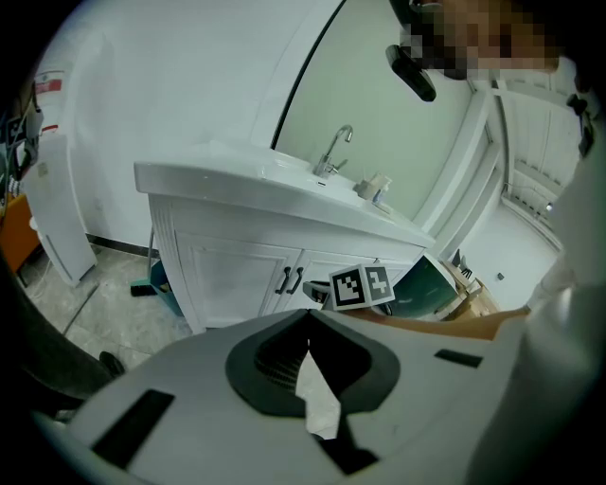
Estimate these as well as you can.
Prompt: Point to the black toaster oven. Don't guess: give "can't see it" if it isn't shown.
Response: can't see it

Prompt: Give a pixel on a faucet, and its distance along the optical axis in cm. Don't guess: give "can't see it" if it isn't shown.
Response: (326, 165), 63.3 centimeters

